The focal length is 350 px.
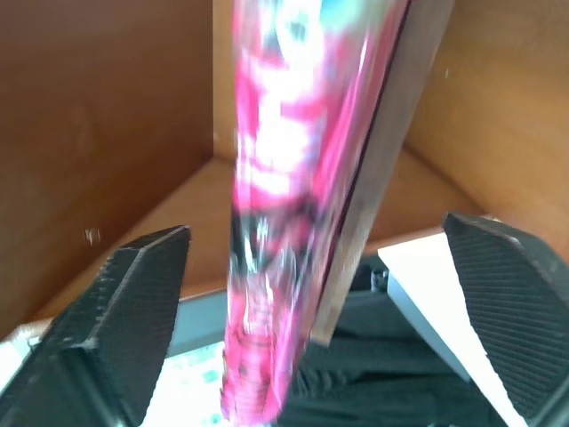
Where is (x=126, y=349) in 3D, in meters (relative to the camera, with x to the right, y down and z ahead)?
(-0.030, 0.025, 0.065)

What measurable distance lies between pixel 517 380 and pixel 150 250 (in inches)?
3.29

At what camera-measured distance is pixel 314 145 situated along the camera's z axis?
7.8cm

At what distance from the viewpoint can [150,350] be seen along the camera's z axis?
75mm

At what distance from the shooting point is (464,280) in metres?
0.093

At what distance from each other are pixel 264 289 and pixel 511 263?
0.201ft

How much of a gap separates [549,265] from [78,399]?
0.293 feet

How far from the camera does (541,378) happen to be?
6.6 cm

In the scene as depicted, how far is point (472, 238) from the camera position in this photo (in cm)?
8.9

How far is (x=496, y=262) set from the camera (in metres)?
0.078

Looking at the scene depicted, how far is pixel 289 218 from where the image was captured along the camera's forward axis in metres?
0.088

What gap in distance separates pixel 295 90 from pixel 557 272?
0.062 meters

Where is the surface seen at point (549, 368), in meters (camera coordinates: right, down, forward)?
(0.049, 0.028, 0.064)

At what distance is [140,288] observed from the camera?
0.233 feet

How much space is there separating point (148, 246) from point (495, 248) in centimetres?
7.8

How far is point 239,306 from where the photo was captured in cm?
10.0

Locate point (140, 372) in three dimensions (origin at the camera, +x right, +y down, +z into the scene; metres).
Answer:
(-0.029, 0.032, 0.070)
